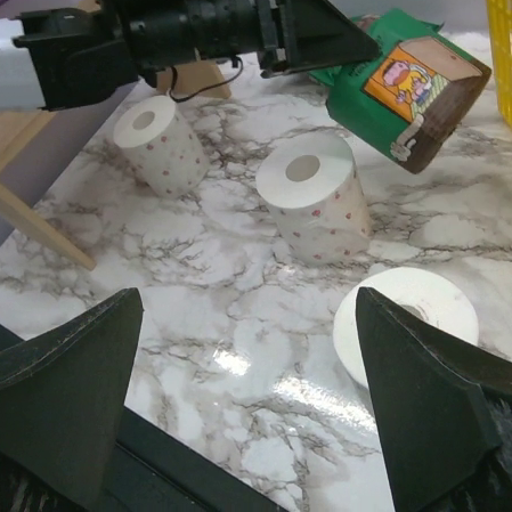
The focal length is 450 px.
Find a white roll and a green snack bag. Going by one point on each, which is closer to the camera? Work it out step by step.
White roll: at (153, 135), depth ~ 62.2 cm
Green snack bag: at (404, 100), depth ~ 37.7 cm
Compare the depths: 37.7 < 62.2
Answer: green snack bag
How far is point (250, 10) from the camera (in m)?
0.36
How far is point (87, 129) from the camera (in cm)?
92.1
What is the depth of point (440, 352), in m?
0.09
